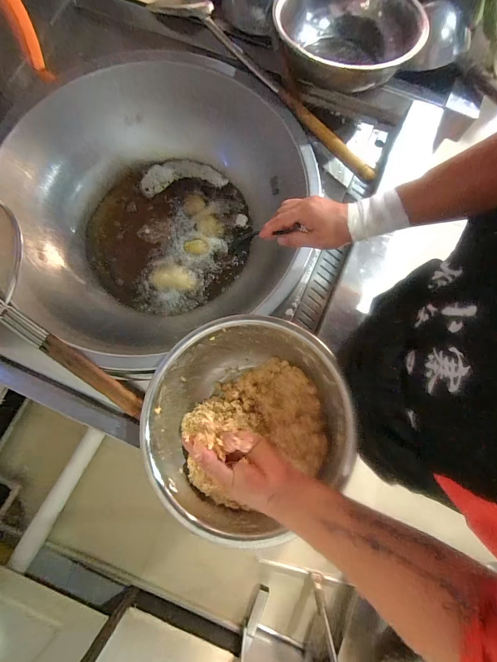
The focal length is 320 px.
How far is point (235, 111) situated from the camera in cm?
78.8

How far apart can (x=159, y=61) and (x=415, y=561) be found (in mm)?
1100

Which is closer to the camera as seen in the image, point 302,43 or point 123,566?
point 302,43

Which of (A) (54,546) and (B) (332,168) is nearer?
(B) (332,168)

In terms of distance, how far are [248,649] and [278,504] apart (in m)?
1.241

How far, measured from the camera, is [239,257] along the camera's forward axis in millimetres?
881

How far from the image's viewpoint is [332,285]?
73.7cm

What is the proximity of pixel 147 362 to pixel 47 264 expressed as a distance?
407 mm

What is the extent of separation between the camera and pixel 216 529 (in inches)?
19.94

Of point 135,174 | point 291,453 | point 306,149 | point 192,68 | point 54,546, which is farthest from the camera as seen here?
point 54,546

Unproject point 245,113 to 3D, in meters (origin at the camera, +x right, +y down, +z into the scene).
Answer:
(-0.004, -0.531, 0.776)

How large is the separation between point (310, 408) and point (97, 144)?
0.891 m

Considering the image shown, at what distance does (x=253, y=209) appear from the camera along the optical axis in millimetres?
892

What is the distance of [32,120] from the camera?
80.7 cm

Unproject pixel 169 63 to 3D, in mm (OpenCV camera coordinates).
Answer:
(-196, -674, 810)

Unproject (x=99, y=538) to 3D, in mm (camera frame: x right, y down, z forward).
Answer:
(-612, 857, 1341)

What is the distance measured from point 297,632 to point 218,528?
1154 mm

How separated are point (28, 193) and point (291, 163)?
0.660 m

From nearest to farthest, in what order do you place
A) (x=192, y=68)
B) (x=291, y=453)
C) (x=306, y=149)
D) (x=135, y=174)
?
(x=291, y=453), (x=306, y=149), (x=192, y=68), (x=135, y=174)

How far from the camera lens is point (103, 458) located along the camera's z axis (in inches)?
60.27

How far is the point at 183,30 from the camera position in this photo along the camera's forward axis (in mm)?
852

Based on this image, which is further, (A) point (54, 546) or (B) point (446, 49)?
(A) point (54, 546)

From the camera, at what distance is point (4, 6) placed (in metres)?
0.740
